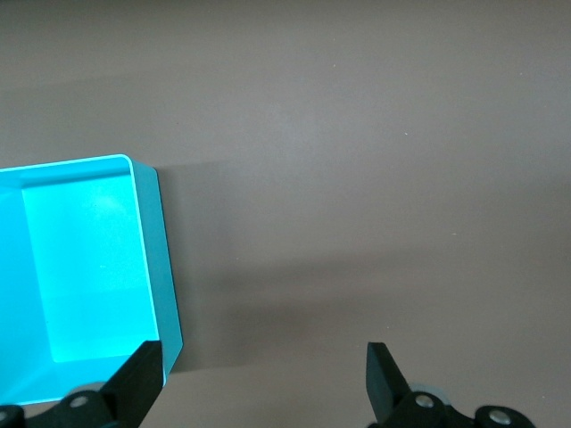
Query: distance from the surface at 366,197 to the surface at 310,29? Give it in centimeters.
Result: 26.8 centimeters
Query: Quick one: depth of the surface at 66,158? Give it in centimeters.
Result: 54.4 centimeters
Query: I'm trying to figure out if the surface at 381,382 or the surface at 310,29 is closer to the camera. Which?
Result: the surface at 381,382
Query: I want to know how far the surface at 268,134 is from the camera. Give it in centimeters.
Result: 53.3 centimeters
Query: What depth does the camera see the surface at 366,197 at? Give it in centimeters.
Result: 53.9 centimeters
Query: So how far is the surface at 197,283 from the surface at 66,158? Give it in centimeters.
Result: 28.8 centimeters
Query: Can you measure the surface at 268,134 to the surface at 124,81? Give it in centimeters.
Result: 23.7 centimeters
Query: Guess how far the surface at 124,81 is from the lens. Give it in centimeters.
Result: 53.0 centimeters
